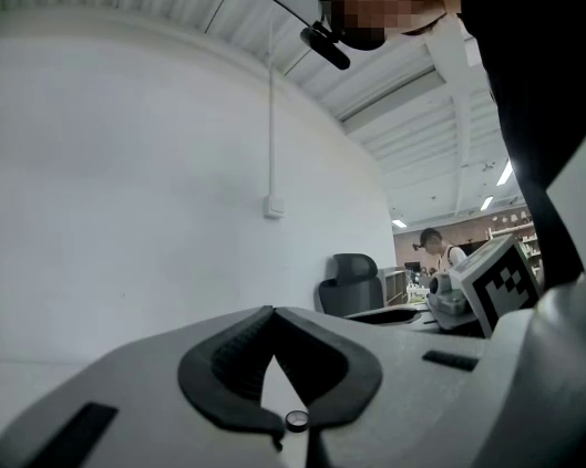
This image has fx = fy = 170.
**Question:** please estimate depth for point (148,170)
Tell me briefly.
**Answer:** From the lens, point (148,170) is about 41.3 cm away.

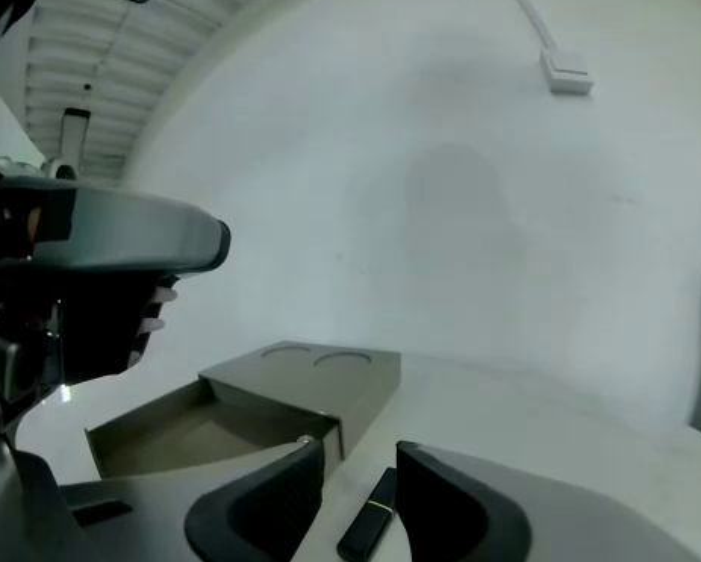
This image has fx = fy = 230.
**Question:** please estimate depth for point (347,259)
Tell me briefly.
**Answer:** From the lens, point (347,259) is about 52.8 cm away.

